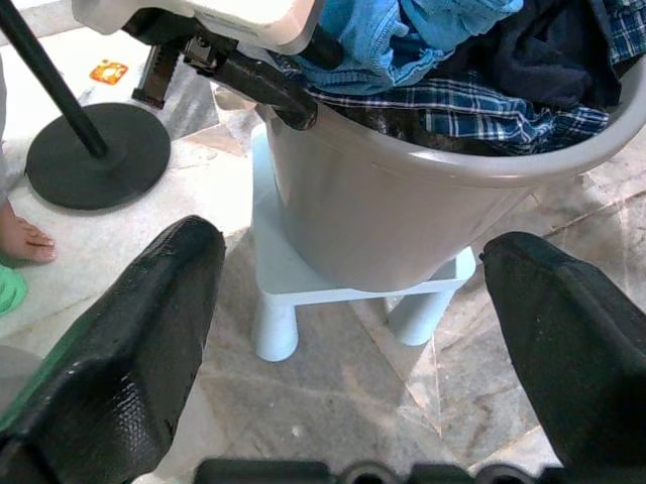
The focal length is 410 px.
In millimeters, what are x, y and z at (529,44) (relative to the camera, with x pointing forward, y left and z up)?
(247, -126, 119)

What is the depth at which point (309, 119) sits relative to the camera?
9.03 inches

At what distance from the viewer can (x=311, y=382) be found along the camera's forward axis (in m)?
0.71

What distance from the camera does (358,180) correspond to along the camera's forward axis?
0.27 m

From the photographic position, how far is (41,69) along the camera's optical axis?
0.72 m

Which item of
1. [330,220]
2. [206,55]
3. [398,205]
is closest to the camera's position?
[206,55]

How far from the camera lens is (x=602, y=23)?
0.25 metres

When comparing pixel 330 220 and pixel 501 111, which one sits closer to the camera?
pixel 501 111

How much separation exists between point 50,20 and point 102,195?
1.891 ft

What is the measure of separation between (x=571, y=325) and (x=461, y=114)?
0.20m

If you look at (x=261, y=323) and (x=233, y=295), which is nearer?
(x=261, y=323)

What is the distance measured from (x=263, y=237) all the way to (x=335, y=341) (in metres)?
0.31

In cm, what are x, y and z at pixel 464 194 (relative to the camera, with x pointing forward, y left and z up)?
(26.0, -9.1, 2.9)

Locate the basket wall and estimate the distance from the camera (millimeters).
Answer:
[384,211], 298 millimeters

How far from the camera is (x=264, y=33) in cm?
13.6

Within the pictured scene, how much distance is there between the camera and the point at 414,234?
324 mm

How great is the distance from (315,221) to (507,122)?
185 mm

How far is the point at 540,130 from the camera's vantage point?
9.88 inches
